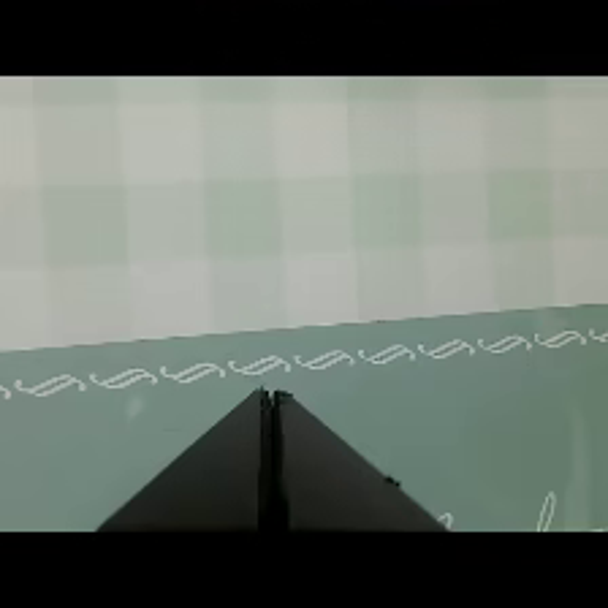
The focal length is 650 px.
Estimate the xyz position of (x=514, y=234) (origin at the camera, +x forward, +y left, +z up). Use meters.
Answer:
(0.361, -0.128, 0.044)

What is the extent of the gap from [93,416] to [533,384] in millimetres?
240

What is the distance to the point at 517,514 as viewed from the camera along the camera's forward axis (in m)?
0.370

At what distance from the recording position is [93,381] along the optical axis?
0.321 m

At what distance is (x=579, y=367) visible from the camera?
0.373m

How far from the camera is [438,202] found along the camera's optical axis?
352 mm

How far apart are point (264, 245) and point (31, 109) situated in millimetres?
129

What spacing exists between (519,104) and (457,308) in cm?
11.7

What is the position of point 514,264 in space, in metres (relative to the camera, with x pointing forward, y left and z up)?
(0.362, -0.128, 0.028)

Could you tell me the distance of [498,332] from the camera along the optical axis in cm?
36.3

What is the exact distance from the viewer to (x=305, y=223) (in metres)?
0.338

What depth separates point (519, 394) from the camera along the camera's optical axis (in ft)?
1.203

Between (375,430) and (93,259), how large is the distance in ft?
0.562

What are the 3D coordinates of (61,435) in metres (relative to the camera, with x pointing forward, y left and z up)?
(0.319, 0.109, -0.059)

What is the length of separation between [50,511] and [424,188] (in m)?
0.253

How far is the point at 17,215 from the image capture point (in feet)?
1.017

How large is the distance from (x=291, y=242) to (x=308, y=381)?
0.073 m

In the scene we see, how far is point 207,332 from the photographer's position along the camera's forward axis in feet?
1.086
